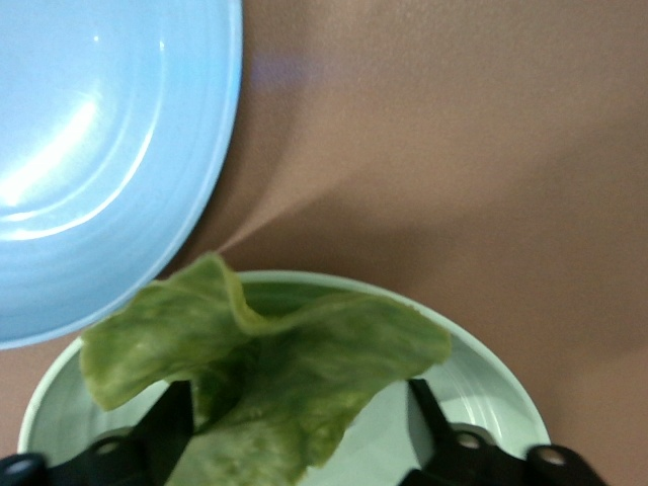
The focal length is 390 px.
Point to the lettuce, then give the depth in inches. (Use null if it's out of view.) 265,380, 5.0 inches
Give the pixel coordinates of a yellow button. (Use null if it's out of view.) null
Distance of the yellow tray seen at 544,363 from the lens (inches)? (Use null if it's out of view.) null
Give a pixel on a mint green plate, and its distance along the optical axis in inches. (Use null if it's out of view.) 476,390, 5.3 inches
